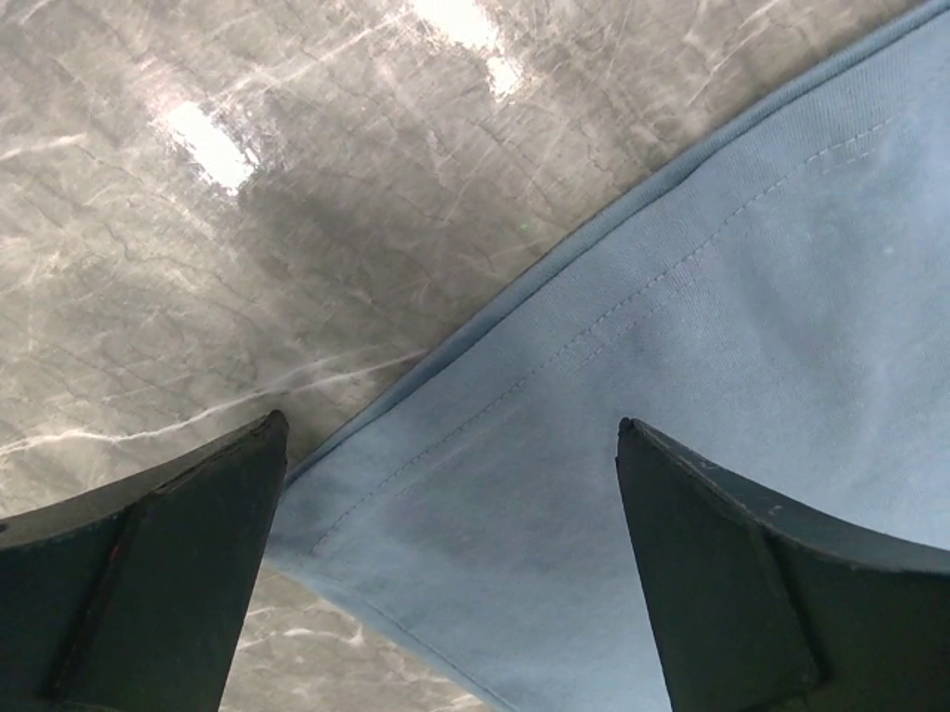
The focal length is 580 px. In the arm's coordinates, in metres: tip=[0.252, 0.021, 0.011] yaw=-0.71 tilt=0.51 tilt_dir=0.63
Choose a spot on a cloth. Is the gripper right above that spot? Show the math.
Cloth: at (753, 304)
Spot straight below the gripper: (447, 416)
Error right in the image ≈ 0.079 m
Error up in the image ≈ 0.030 m
Image right, in the arm's axes = (cos(yaw), sin(yaw)) = (cos(-0.71), sin(-0.71)) = (0.758, -0.652)
Image up, in the arm's axes = (-sin(yaw), cos(yaw)) = (0.652, 0.758)
Move = error right × image right + error up × image up = 0.079 × (0.758, -0.652) + 0.030 × (0.652, 0.758) = (0.079, -0.029) m
Target = tip + move = (0.252, 0.021) + (0.079, -0.029) = (0.331, -0.008) m
Distance to move = √(0.079² + (-0.029)²) = 0.084 m
Lined up (within 0.02 m)? 0.084 ≥ 0.02, so no
